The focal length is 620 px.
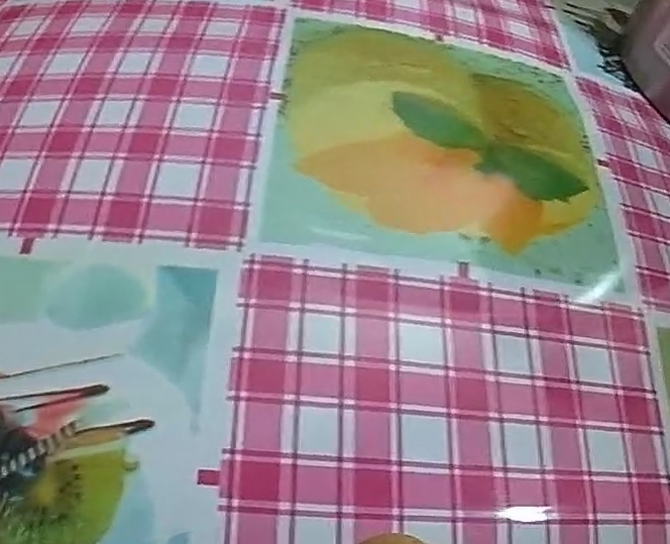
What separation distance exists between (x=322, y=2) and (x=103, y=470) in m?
0.204

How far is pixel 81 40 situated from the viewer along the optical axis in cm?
21.3

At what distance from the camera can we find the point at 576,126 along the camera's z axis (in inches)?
9.00

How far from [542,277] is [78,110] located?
0.522 feet

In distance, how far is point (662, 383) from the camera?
0.555 feet

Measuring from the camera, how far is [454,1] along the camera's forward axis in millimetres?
270

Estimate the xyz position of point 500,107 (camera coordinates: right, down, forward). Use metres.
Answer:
(0.061, -0.064, 0.224)

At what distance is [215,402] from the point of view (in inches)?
5.70

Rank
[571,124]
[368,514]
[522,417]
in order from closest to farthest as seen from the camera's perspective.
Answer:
[368,514]
[522,417]
[571,124]

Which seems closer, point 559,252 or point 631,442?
point 631,442

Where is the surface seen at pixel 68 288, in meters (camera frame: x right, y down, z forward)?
(-0.071, 0.001, 0.156)

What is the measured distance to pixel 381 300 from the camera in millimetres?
168

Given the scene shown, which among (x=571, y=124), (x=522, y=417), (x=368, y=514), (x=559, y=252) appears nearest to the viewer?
(x=368, y=514)

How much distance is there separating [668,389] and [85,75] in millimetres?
221

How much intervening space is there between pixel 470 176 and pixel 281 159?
2.42 inches

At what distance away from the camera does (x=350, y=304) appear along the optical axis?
0.165m

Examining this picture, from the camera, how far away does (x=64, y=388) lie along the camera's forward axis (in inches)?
5.55

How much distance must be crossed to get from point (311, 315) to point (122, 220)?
6.1 cm

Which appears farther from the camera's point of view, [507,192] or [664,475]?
[507,192]

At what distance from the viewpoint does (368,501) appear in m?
0.136

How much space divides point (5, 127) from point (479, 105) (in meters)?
0.166

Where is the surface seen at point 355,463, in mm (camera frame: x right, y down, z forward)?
(5, 45, 141)
